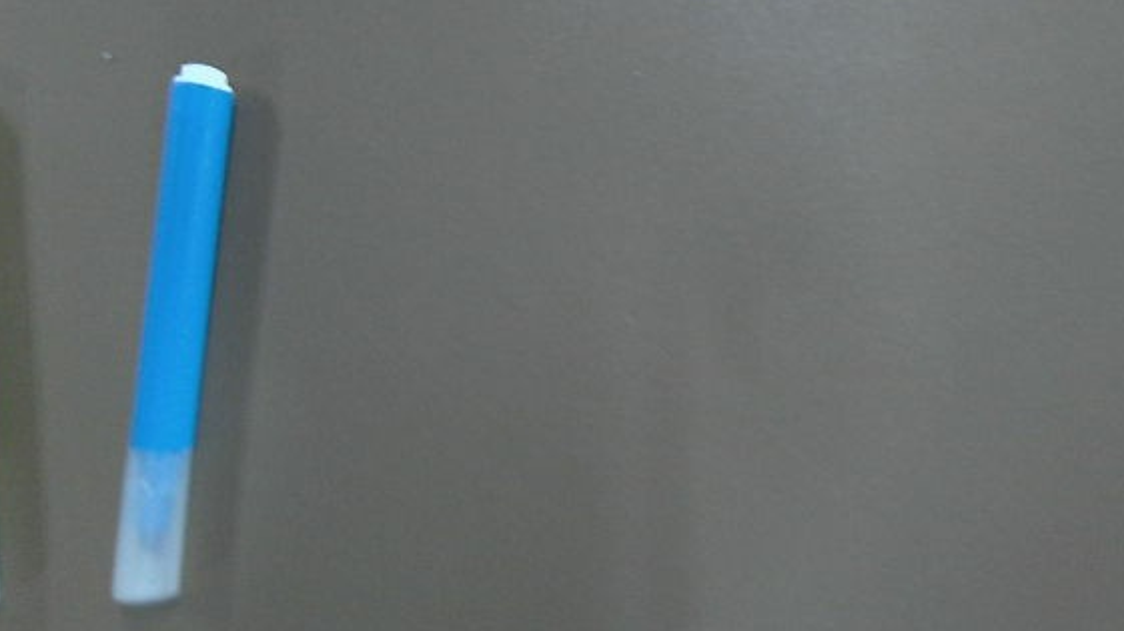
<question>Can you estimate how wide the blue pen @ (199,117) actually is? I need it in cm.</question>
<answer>1.7 cm</answer>
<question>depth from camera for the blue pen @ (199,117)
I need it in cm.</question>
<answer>25.3 cm</answer>
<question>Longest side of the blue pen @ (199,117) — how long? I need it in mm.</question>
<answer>147 mm</answer>
